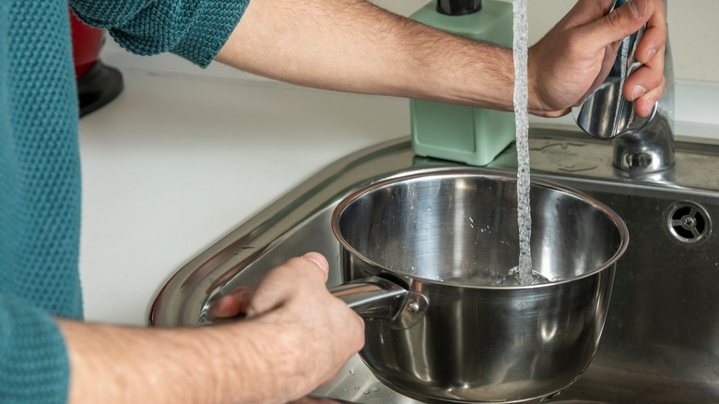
Operator: Distance of the hole in sink deck at (x=689, y=222) from the lens?
A: 178.9in
B: 42.8in
C: 365.7in
D: 87.5in
Robot: B: 42.8in
Operator: Distance of the pot rim from the lens?
A: 128.0in
B: 41.3in
C: 72.7in
Robot: B: 41.3in
Operator: Distance of the pot handle at (x=383, y=301) from the lens?
A: 142.8in
B: 35.1in
C: 17.4in
D: 70.8in
Robot: B: 35.1in
Operator: Distance of point (x=553, y=151) from the lens?
A: 46.5in
B: 26.7in
Robot: A: 46.5in
